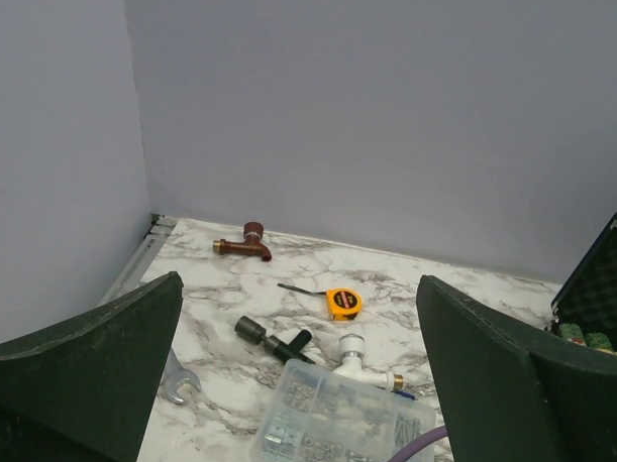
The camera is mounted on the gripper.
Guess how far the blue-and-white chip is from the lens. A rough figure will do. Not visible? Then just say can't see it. can't see it
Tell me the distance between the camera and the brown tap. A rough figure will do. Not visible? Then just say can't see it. 0.73 m
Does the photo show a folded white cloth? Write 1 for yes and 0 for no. 0
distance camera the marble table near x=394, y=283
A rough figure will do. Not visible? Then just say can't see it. 0.74 m
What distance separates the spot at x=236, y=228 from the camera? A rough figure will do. 0.81 m
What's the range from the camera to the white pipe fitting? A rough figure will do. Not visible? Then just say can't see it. 0.56 m
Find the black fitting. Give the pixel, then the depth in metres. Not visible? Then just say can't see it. x=274, y=338, 0.57 m
